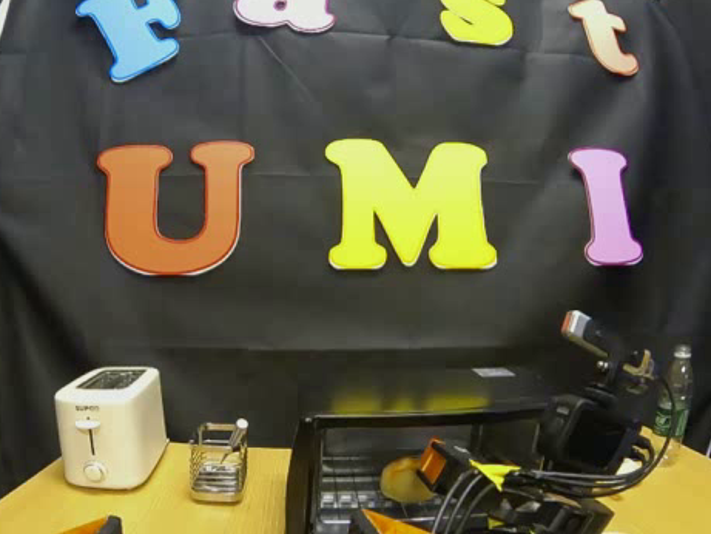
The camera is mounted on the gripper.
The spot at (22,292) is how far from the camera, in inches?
31.2
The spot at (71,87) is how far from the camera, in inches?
33.0
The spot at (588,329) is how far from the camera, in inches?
13.9
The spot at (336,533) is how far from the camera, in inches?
16.9
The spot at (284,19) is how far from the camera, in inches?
37.4
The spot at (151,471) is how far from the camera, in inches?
23.8
